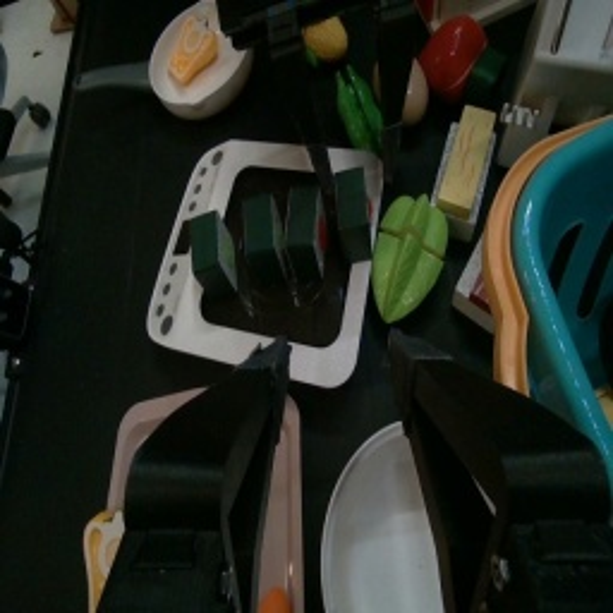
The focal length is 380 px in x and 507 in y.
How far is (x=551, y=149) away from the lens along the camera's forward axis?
168 mm

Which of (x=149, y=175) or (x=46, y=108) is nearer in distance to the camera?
(x=149, y=175)

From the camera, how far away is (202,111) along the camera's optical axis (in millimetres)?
361

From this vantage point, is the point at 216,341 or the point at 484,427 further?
the point at 216,341

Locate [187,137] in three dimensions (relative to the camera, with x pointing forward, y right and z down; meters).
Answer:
(0.381, -0.123, -0.127)

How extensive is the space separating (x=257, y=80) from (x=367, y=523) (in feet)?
1.080

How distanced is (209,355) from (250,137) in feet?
0.584

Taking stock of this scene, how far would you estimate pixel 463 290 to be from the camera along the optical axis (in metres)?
0.258

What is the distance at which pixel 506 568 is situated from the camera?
0.248 feet

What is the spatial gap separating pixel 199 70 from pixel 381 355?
29.3 centimetres

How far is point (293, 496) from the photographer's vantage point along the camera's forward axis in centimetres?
24.5

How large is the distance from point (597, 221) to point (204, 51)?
0.358 meters

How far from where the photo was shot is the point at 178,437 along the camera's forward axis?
82 mm

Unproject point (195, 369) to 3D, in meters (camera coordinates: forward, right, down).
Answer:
(0.294, -0.089, 0.038)

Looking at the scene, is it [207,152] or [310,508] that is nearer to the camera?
[310,508]

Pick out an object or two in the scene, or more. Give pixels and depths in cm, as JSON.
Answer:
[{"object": "white tray", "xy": [183, 314], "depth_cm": 28.0}]

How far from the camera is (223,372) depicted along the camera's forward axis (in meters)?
0.289

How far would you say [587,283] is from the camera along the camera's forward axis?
0.758 ft
